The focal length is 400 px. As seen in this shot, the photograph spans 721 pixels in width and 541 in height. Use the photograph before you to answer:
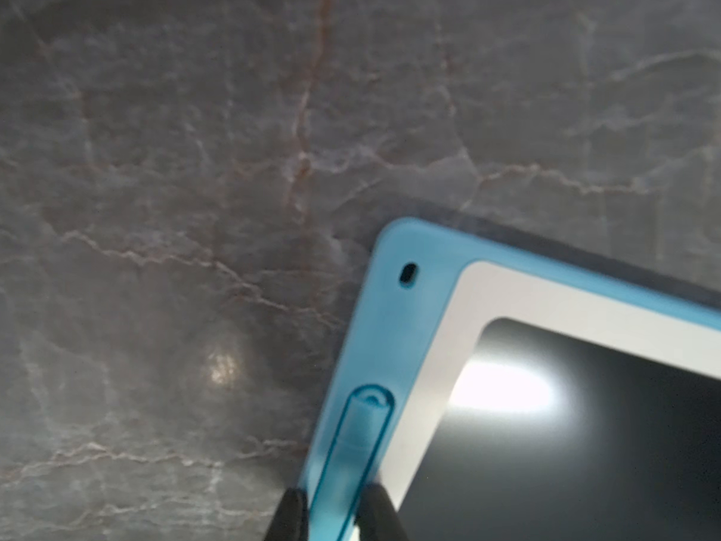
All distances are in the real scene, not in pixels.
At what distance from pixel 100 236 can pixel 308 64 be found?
0.049 m

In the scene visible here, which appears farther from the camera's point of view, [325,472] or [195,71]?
[325,472]

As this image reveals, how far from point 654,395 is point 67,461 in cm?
13.2

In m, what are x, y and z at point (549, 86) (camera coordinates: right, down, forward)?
(0.030, -0.028, 0.069)

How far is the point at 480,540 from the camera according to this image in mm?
100

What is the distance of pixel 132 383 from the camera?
0.274ft

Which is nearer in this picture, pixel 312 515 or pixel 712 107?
pixel 712 107

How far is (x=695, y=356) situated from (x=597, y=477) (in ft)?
0.104

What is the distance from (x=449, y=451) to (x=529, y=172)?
2.22 inches

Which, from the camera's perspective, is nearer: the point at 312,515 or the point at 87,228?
the point at 87,228

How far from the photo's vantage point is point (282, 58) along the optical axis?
0.065 meters

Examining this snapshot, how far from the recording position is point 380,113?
2.70 inches

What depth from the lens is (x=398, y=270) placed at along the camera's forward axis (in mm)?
76

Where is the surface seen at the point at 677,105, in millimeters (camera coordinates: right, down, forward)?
(52, -25, 72)

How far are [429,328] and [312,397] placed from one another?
0.097 feet

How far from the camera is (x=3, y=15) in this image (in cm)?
5.9

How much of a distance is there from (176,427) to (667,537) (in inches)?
4.67

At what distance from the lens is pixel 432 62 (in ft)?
0.219

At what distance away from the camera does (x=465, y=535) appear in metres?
0.099

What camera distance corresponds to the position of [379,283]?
76 millimetres

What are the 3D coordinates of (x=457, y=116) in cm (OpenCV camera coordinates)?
(1.6, -2.4, 7.0)
